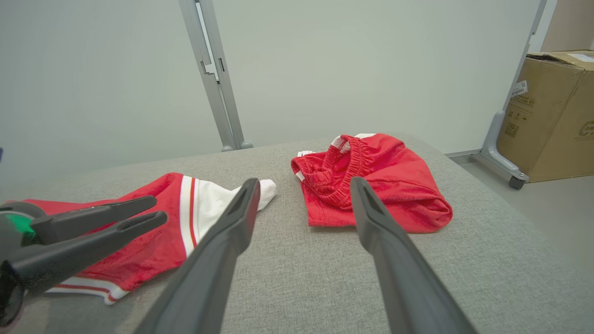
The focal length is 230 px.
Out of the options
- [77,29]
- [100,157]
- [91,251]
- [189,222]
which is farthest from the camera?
[100,157]

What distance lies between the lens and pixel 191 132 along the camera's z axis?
0.698 m

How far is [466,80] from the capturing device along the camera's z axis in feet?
2.372

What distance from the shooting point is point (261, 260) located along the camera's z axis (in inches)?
8.87

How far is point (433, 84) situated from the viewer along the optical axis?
718 millimetres

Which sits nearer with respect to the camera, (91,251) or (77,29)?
(91,251)

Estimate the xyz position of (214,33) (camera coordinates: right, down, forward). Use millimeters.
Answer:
(-210, -341, 581)

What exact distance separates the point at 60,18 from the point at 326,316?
0.822 m

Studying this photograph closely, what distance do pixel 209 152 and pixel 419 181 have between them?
64.6 cm

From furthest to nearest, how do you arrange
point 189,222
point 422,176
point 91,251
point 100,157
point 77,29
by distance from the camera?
point 100,157
point 77,29
point 422,176
point 189,222
point 91,251

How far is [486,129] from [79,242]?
3.618 ft

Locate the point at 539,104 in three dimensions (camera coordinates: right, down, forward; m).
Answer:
(0.775, -0.197, 0.690)

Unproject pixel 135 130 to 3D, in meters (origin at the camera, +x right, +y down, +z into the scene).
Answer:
(-0.478, -0.105, 0.671)

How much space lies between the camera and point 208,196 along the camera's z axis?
25.2 cm

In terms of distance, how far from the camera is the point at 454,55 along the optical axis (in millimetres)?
679

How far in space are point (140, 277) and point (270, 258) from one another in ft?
0.386

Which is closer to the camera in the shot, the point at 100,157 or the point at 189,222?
the point at 189,222

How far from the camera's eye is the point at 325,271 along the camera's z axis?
0.693ft

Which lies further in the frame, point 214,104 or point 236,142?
point 236,142

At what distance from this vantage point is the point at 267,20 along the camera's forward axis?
22.90 inches

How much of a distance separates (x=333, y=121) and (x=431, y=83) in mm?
330

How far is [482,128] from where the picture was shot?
827 millimetres

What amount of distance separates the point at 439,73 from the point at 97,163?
1.111 m
